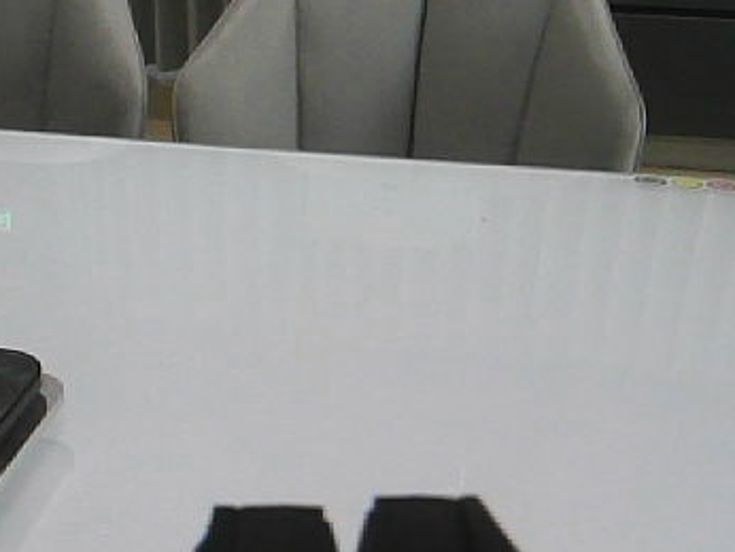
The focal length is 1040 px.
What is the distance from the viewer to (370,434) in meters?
0.492

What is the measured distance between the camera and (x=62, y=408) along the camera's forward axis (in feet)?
1.590

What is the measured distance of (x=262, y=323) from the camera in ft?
1.932

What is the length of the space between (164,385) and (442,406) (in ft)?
0.458

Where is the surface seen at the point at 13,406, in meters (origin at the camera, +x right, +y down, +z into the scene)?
(-0.145, 0.054, 0.423)

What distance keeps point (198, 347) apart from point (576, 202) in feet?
1.166

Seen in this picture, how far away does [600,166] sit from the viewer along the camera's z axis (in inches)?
40.15

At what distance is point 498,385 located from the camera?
54.0cm

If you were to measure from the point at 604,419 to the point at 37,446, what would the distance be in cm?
26.9

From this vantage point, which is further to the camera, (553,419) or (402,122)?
(402,122)

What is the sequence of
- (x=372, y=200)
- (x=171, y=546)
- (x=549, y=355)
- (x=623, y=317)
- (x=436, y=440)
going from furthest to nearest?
1. (x=372, y=200)
2. (x=623, y=317)
3. (x=549, y=355)
4. (x=436, y=440)
5. (x=171, y=546)

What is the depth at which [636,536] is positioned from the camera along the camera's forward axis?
0.433m

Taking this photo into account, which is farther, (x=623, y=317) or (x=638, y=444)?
(x=623, y=317)

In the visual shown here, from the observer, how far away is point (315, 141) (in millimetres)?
1142

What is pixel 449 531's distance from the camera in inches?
4.40

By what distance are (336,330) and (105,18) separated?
629mm

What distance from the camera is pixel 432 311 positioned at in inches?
24.19

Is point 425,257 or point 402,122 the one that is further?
point 402,122

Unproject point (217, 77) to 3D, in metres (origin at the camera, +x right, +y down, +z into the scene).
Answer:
(-0.154, -0.204, 1.074)

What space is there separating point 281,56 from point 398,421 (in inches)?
27.19

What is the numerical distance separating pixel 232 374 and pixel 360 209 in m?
0.258

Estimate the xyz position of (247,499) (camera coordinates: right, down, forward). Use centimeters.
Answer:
(-5.1, 9.5, 43.8)

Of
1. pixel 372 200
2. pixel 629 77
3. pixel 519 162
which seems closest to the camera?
pixel 372 200
